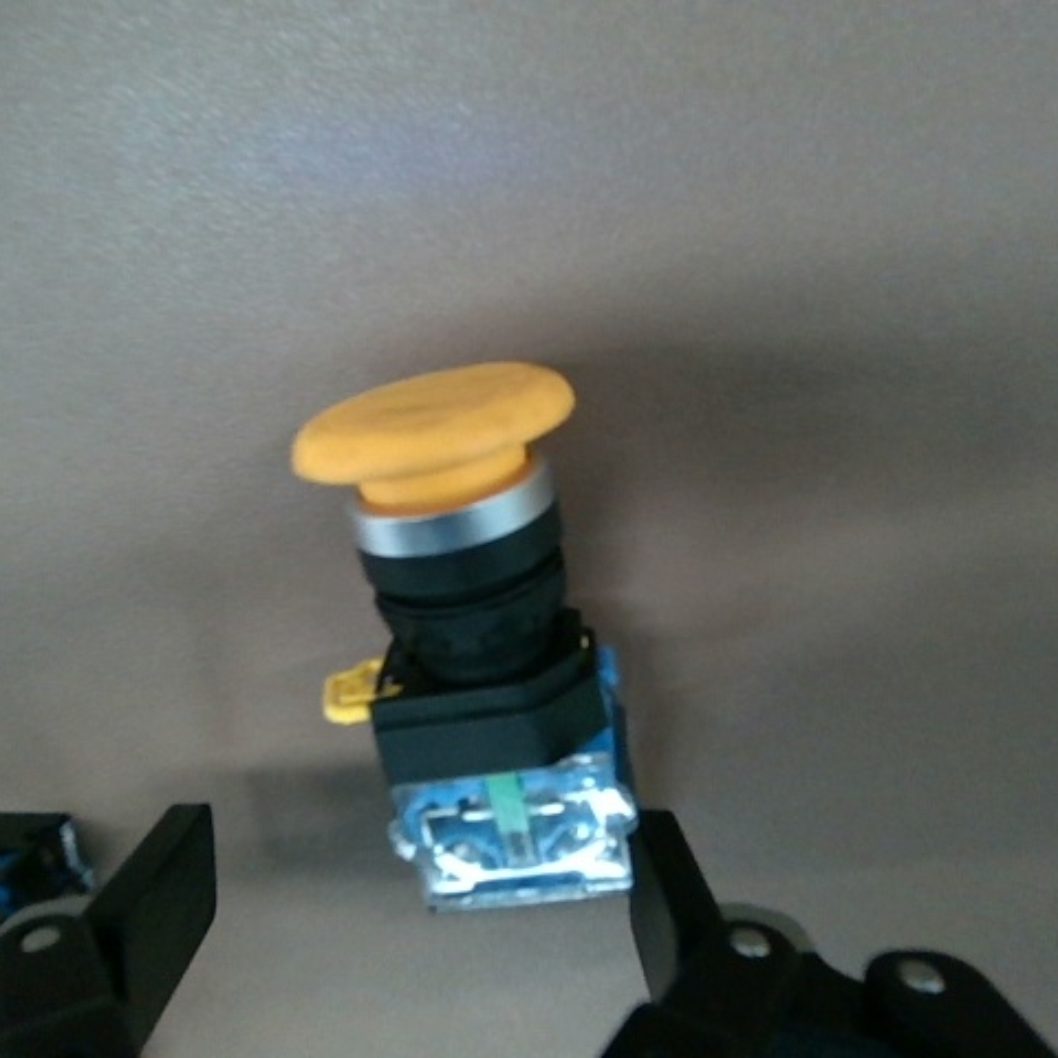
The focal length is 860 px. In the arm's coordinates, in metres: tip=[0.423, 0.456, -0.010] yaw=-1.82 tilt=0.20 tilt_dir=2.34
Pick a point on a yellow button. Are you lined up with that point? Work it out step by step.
Yellow button: at (424, 441)
Going straight down, the gripper lands at: (429, 842)
Offset right in the image ≈ 0.007 m
Offset up in the image ≈ 0.085 m
Image right, in the arm's axes = (cos(yaw), sin(yaw)) = (cos(-1.82), sin(-1.82)) = (-0.247, -0.969)
Image up, in the arm's axes = (-sin(yaw), cos(yaw)) = (0.969, -0.247)
Move = offset right · image right + offset up · image up = 0.007 · (-0.247, -0.969) + 0.085 · (0.969, -0.247) = (0.081, -0.028) m
Goal = tip + move = (0.423, 0.456) + (0.081, -0.028) = (0.504, 0.428) m
Length of the move = √(0.081² + (-0.028)²) = 0.086 m
Lined up (within 0.02 m)? 0.086 ≥ 0.02, so no
